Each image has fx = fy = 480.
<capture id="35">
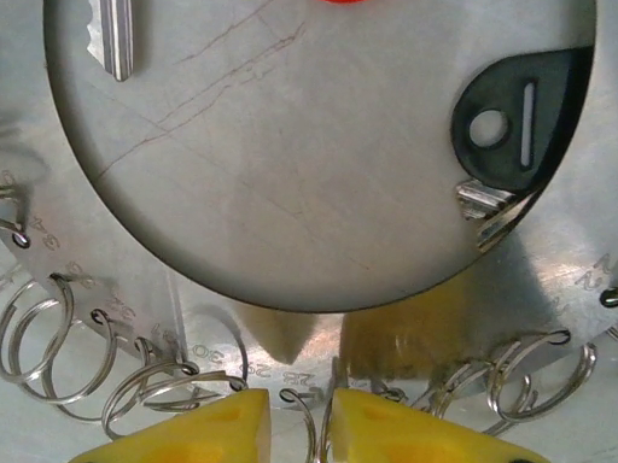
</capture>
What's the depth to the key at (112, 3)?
That's 7.7 centimetres.

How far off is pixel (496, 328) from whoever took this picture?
I'd say 9.5 centimetres.

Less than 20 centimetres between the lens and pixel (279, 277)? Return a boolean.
True

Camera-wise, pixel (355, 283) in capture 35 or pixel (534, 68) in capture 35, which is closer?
Should be pixel (534, 68) in capture 35.

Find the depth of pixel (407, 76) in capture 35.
I'd say 7.8 centimetres.

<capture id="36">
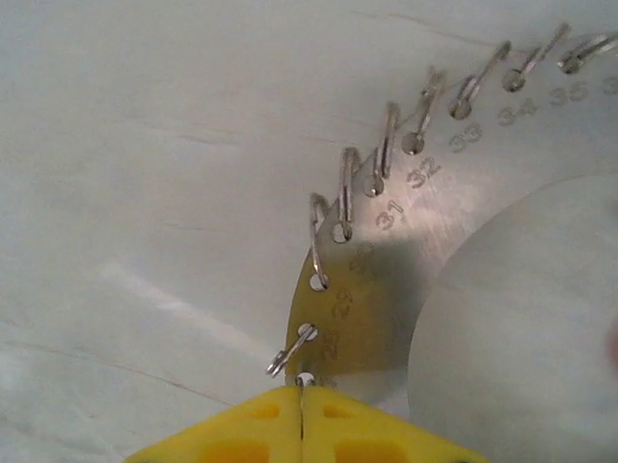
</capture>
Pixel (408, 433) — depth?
7.1 centimetres.

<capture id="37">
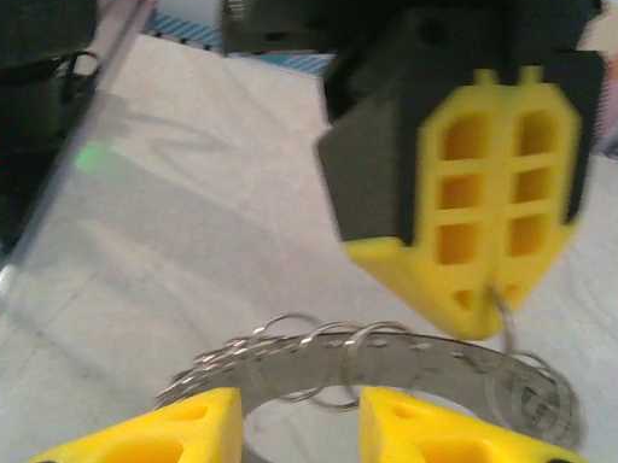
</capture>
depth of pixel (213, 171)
About 39.9 centimetres.

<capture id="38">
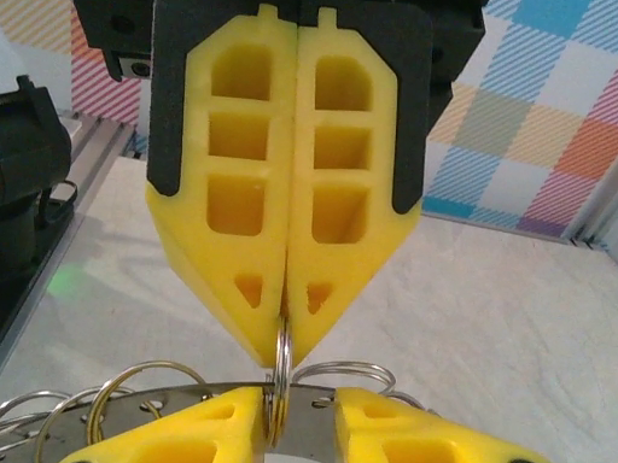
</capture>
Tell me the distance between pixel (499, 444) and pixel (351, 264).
It's about 3.6 centimetres.

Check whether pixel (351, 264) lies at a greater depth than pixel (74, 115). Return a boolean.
False

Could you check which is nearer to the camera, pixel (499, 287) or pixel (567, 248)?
Going with pixel (499, 287).

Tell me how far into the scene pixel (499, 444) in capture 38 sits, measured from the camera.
Around 6.8 centimetres.

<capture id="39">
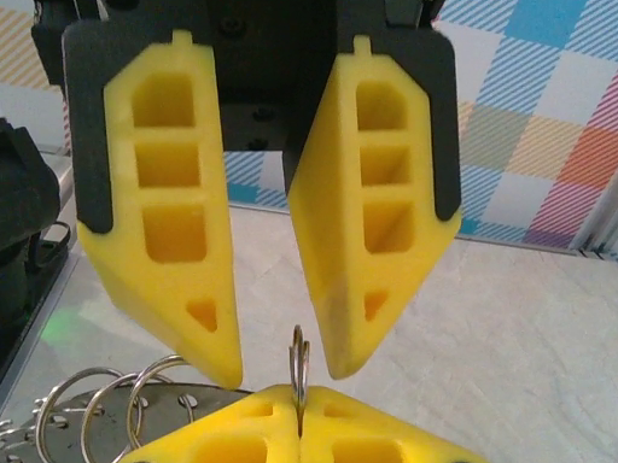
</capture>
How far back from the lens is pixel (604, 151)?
70.4 centimetres or so.

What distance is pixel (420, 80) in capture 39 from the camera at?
Maybe 9.7 centimetres.

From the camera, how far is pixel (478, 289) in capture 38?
It's about 54.1 centimetres away.

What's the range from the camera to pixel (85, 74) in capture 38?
Approximately 58.9 centimetres.

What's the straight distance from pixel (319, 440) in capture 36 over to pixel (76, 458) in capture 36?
roughly 14.6 centimetres

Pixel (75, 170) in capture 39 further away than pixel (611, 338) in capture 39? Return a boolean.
False

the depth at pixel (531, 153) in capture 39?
It's 69.2 centimetres away.

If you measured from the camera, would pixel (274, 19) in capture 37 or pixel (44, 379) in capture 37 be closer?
Going with pixel (274, 19) in capture 37.

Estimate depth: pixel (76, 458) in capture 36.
17.2 centimetres from the camera.

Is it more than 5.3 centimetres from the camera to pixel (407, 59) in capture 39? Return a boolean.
True

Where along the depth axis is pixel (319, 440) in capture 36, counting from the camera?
Somewhere near 6.9 centimetres.

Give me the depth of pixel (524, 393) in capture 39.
Depth: 42.6 centimetres.

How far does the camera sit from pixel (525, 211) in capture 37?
Maybe 10.9 centimetres.

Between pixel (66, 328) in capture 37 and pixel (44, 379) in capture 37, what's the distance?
3.2 centimetres or so.

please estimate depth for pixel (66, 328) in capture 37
Looks like 26.7 centimetres.

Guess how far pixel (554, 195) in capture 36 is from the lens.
I'd say 11.8 centimetres.

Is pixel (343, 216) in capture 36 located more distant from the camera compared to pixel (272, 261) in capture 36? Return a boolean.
False

